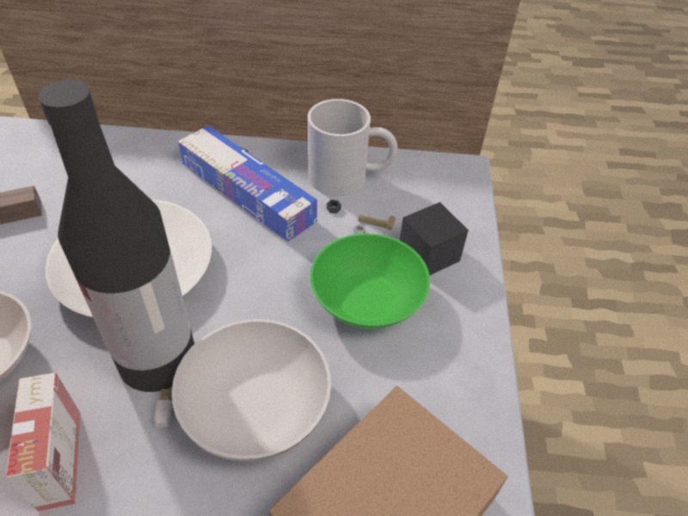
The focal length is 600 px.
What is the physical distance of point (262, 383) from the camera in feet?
1.893

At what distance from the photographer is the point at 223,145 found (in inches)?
30.00

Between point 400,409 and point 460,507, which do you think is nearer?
point 460,507

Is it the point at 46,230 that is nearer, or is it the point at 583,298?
the point at 46,230

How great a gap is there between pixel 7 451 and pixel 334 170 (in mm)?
445

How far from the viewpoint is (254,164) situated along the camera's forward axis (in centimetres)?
74.0

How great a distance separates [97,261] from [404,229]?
13.64 inches

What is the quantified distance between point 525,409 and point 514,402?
2.905ft

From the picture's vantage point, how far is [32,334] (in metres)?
0.608

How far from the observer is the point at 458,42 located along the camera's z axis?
816 mm

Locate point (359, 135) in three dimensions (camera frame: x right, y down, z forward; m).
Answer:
(0.019, -0.143, 0.705)

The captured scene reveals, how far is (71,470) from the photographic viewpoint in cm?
50.3

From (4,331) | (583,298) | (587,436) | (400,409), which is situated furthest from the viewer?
(583,298)

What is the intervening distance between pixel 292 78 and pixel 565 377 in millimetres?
1008

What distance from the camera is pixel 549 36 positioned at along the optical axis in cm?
258.9

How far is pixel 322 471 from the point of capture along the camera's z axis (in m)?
0.474

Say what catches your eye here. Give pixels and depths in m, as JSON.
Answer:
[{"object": "bowl", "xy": [370, 280], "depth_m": 0.667}, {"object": "cube", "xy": [434, 236], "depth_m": 0.650}, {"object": "box", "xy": [44, 443], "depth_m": 0.460}, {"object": "plug", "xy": [163, 409], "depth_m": 0.548}]

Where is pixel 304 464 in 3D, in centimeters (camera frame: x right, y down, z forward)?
(-3.4, 18.2, 52.9)
